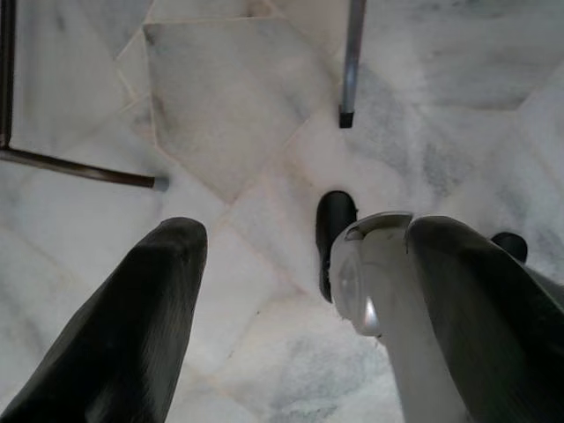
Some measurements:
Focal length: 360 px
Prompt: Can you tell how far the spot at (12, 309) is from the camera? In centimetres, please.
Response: 65.0

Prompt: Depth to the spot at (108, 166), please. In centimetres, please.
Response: 62.2

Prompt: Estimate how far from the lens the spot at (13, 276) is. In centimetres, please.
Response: 64.4

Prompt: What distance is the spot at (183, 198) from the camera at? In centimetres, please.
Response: 62.1

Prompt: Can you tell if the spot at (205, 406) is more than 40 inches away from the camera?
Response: no

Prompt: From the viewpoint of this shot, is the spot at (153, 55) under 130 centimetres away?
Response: yes

